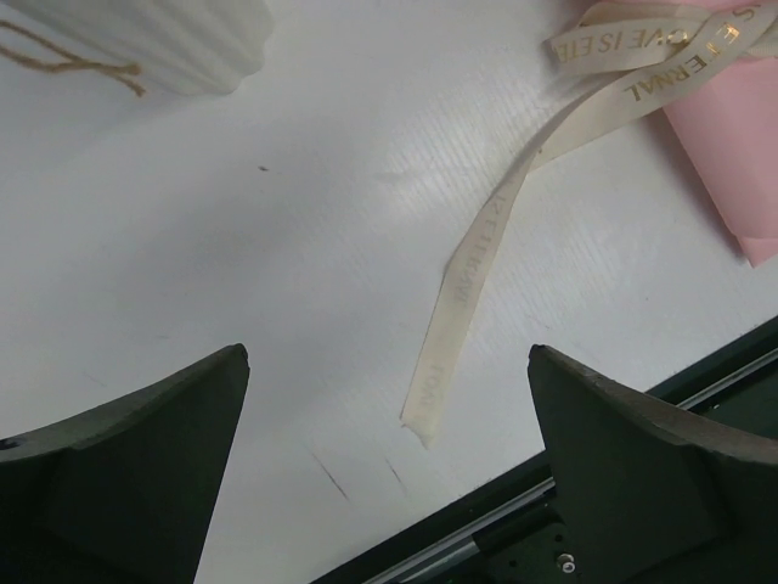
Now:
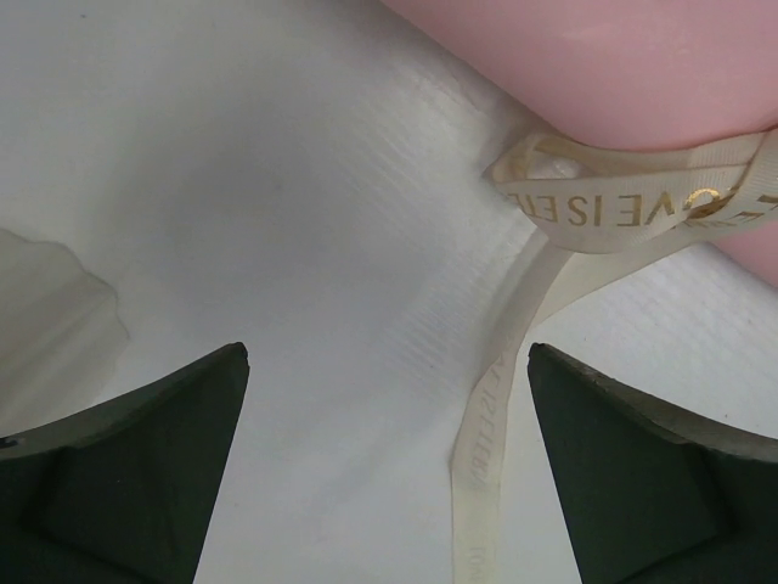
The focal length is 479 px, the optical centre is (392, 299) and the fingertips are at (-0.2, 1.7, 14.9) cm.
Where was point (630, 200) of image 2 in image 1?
[639, 32]
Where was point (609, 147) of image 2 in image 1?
[634, 1]
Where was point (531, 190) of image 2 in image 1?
[577, 35]
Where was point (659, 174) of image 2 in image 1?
[658, 18]
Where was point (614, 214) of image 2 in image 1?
[628, 41]
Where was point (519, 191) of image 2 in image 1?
[568, 40]
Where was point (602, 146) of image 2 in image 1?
[630, 2]
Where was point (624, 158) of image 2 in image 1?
[641, 8]
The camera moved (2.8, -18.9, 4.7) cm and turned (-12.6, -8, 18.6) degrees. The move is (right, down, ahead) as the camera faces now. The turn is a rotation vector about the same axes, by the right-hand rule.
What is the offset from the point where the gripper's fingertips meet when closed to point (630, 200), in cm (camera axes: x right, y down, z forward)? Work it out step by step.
Same point in image 1: (639, 32)
Lens distortion: small
With the camera's turn undone = (639, 32) rotated by (12.6, 8, -18.6) degrees = (640, -263)
Shift in y = -263 - 200 = -463 px
Pixels from centre = -263 - 299 = -562 px
Depth = (focal length * move down - pixels from centre * move ahead) / shift = (479 * (-18.9) - (-562) * 4.7) / (-463) = (-9053.1 - (-2641.4)) / (-463) = -6411.7 / (-463) = 13.8 cm
Right of the camera = (x - centre x) * depth / focal length = (630 - 392) * 13.8 / 479 = 6.9 cm
Down from the camera = (y - centre y) * depth / focal length = (200 - 299) * 13.8 / 479 = -2.9 cm
Offset = (right, down, depth) - fingertips = (6.9, -2.9, 13.8) - (-0.2, 1.7, 14.9) = (7.1, -4.6, -1.1) cm
Between the fingers? no
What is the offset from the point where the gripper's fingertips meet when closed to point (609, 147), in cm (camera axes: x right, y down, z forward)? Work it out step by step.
Same point in image 1: (634, 1)
Lens distortion: small
With the camera's turn undone = (634, 1) rotated by (12.6, 8, -18.6) degrees = (624, -307)
Shift in y = -307 - 147 = -454 px
Pixels from centre = -307 - 299 = -606 px
Depth = (focal length * move down - pixels from centre * move ahead) / shift = (479 * (-18.9) - (-606) * 4.7) / (-454) = (-9053.1 - (-2848.2)) / (-454) = -6204.9 / (-454) = 13.7 cm
Right of the camera = (x - centre x) * depth / focal length = (609 - 392) * 13.7 / 479 = 6.2 cm
Down from the camera = (y - centre y) * depth / focal length = (147 - 299) * 13.7 / 479 = -4.3 cm
Offset = (right, down, depth) - fingertips = (6.2, -4.3, 13.7) - (-0.2, 1.7, 14.9) = (6.4, -6.0, -1.2) cm
Between the fingers? no
